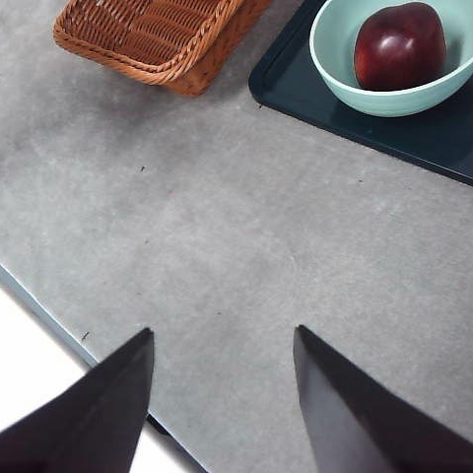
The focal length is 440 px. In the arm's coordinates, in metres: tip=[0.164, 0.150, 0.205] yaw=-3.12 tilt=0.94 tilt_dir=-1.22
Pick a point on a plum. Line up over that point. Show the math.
Plum: at (400, 46)
Spot straight below the gripper: (341, 417)
Offset right in the image ≈ 0.076 m
Offset up in the image ≈ 0.216 m
Image right, in the arm's axes = (cos(yaw), sin(yaw)) = (cos(-3.12), sin(-3.12)) = (-1.000, -0.022)
Image up, in the arm's axes = (-sin(yaw), cos(yaw)) = (0.022, -1.000)
Move = offset right × image right + offset up × image up = 0.076 × (-1.000, -0.022) + 0.216 × (0.022, -1.000) = (-0.071, -0.218) m
New position = tip + move = (0.164, 0.150) + (-0.071, -0.218) = (0.093, -0.068) m
Distance to move = √((-0.071)² + (-0.218)²) = 0.229 m
Lined up before the move (within 0.02 m)? 0.229 ≥ 0.02, so no
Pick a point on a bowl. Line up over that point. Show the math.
Bowl: at (332, 72)
Spot straight below the gripper: (341, 417)
Offset right in the image ≈ 0.030 m, ignoring height (the point only appears left of the landing spot because of the viewpoint)
Offset up in the image ≈ 0.232 m
Image right, in the arm's axes = (cos(yaw), sin(yaw)) = (cos(-3.12), sin(-3.12)) = (-1.000, -0.022)
Image up, in the arm's axes = (-sin(yaw), cos(yaw)) = (0.022, -1.000)
Move = offset right × image right + offset up × image up = 0.030 × (-1.000, -0.022) + 0.232 × (0.022, -1.000) = (-0.025, -0.233) m
New position = tip + move = (0.164, 0.150) + (-0.025, -0.233) = (0.139, -0.083) m
Distance to move = √((-0.025)² + (-0.233)²) = 0.234 m
Lined up before the move (within 0.02 m)? 0.234 ≥ 0.02, so no
